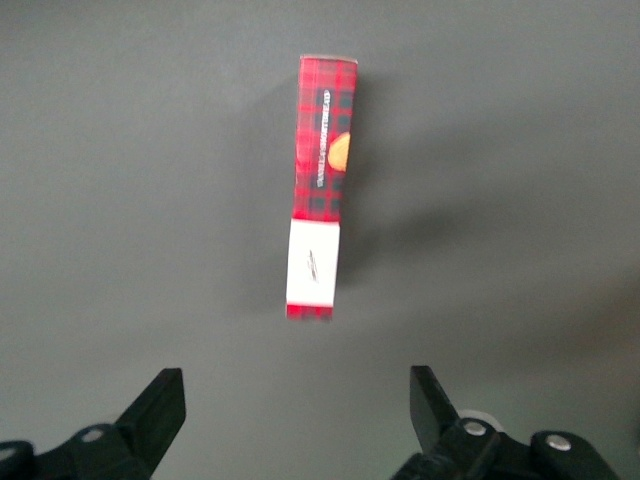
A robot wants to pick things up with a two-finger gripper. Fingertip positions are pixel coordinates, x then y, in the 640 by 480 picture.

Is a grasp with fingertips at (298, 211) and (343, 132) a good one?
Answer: No

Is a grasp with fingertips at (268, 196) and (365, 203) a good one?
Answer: Yes

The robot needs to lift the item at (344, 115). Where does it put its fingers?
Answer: [[282, 192], [353, 198]]

